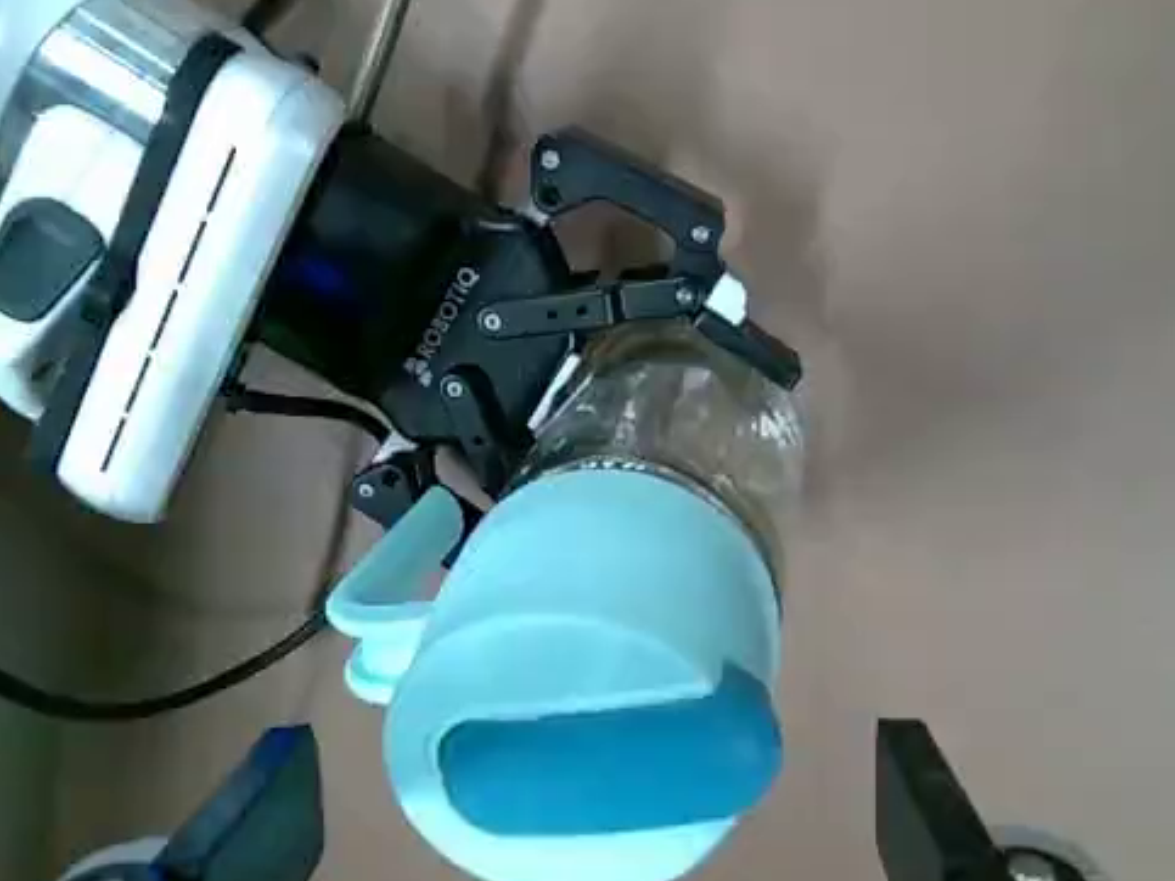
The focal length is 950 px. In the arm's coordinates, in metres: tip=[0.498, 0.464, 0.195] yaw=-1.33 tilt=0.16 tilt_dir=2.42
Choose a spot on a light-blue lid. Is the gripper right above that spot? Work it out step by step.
Light-blue lid: pixel (585, 702)
Where the gripper would land: (605, 730)
Offset right in the image: about 0.000 m
Offset up in the image: about 0.012 m
Image right, in the arm's axes = (cos(yaw), sin(yaw)) = (cos(-1.33), sin(-1.33)) = (0.238, -0.971)
Image up, in the arm's axes = (-sin(yaw), cos(yaw)) = (0.971, 0.238)
Move = offset right * image right + offset up * image up = 0.000 * (0.238, -0.971) + 0.012 * (0.971, 0.238) = (0.012, 0.003) m
New position = tip + move = (0.498, 0.464) + (0.012, 0.003) = (0.510, 0.467) m
Length of the move = sqrt(0.012^2 + 0.003^2) = 0.012 m
Lined up (within 0.02 m)? 0.012 < 0.02, so yes
